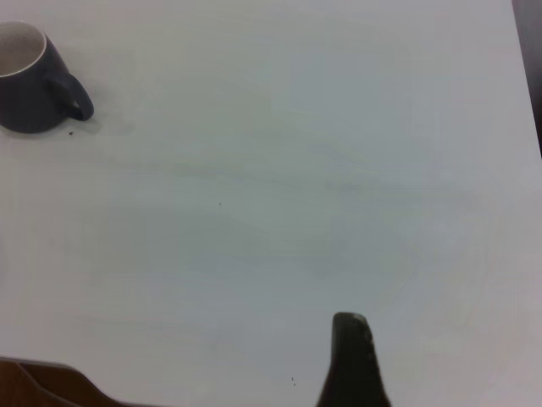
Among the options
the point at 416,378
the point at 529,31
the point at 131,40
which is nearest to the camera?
the point at 416,378

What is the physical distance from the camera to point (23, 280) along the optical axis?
48.9 centimetres

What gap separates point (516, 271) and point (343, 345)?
449 mm

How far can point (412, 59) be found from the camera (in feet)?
2.048

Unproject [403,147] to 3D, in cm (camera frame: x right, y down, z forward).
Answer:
(14.9, -6.5, 56.3)

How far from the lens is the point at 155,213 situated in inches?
20.60

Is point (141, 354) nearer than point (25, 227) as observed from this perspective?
Yes

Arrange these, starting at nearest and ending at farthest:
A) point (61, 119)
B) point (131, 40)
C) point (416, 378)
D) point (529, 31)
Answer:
point (416, 378)
point (61, 119)
point (131, 40)
point (529, 31)

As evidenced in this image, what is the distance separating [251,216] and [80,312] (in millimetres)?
184

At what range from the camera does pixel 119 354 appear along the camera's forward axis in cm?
45.6

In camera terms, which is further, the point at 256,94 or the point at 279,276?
the point at 256,94

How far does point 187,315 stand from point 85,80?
1.022 ft

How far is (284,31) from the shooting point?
64.5cm

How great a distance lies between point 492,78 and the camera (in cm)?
61.0

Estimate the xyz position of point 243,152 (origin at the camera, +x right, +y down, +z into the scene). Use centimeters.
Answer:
(-2.5, -6.1, 55.9)

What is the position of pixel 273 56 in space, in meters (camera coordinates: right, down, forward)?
(0.008, -0.183, 0.625)

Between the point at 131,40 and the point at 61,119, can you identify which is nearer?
the point at 61,119

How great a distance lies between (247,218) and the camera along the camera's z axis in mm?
521

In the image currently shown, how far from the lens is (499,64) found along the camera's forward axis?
24.43 inches

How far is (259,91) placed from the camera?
599 mm

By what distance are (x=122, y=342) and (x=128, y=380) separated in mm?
33

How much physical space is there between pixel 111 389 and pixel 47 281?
0.122 m

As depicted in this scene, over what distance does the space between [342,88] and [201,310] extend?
305mm
